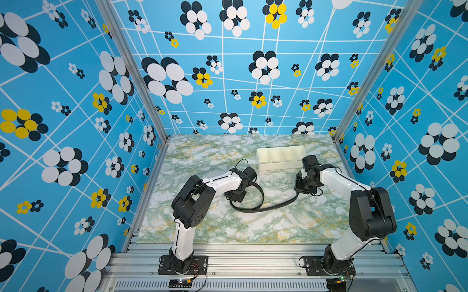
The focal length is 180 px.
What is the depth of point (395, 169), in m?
0.798
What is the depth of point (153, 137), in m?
1.135
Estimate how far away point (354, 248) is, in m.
0.554
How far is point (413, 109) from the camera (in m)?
0.717
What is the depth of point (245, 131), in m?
1.243
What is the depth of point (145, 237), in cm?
82.6
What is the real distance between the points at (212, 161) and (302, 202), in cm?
56.1
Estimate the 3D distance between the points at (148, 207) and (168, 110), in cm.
57.4
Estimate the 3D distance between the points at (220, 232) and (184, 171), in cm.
42.2
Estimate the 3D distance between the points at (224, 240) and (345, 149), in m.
0.945
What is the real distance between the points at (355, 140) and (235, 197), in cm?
80.6
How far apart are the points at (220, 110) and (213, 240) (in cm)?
72.5
